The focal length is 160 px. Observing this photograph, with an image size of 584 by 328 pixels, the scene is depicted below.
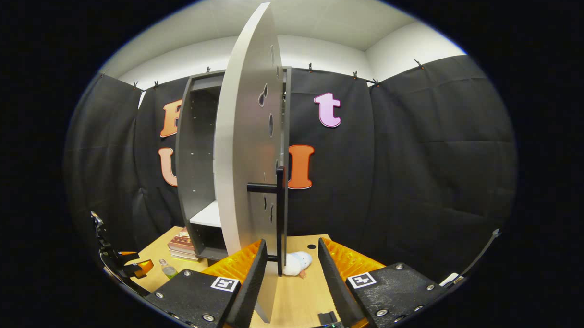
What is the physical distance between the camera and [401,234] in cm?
66.9

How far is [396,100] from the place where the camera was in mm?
788

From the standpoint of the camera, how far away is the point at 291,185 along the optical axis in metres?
0.964

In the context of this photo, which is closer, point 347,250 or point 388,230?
point 347,250

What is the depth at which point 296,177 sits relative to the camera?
964 mm

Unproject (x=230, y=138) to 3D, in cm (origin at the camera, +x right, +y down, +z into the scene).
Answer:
(-4.8, -2.3, 11.3)

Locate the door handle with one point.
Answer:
(279,220)

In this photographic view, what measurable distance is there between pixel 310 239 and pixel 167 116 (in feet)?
4.689

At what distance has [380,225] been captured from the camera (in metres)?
0.866

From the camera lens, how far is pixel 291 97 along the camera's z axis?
94.8 centimetres

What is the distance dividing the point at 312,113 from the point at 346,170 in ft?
1.575

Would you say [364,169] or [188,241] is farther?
[364,169]

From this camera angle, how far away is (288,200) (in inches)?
38.17

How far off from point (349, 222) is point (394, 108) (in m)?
0.978

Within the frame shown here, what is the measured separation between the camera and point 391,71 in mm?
1002

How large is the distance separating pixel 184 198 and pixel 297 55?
1472 mm

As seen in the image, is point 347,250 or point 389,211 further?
point 389,211

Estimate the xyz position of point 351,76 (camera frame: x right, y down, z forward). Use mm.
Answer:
(491, -815, 1009)
